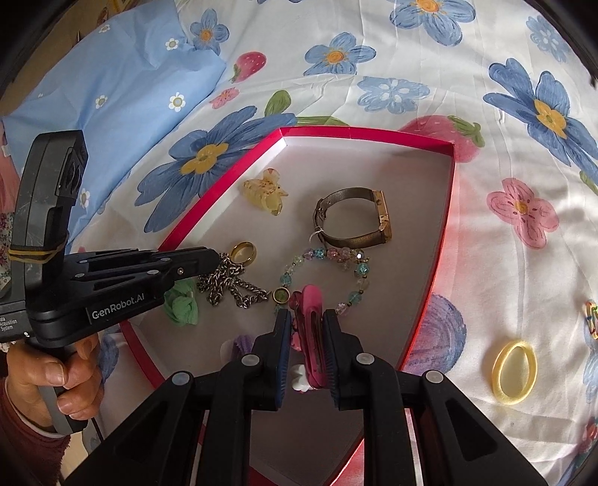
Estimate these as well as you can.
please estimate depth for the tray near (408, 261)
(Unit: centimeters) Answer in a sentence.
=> The camera sees the tray near (408, 261) at a depth of 14.0 centimeters.
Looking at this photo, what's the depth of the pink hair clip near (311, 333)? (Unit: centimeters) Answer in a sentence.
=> The depth at the pink hair clip near (311, 333) is 11.8 centimeters.
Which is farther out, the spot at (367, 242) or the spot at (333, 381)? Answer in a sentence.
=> For the spot at (367, 242) versus the spot at (333, 381), the deeper object is the spot at (367, 242).
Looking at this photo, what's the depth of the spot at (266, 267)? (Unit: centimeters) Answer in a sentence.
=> In this image, the depth of the spot at (266, 267) is roughly 17.5 centimeters.
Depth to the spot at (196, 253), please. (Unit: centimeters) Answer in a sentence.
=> Relative to the camera, the spot at (196, 253) sits at a depth of 16.0 centimeters.
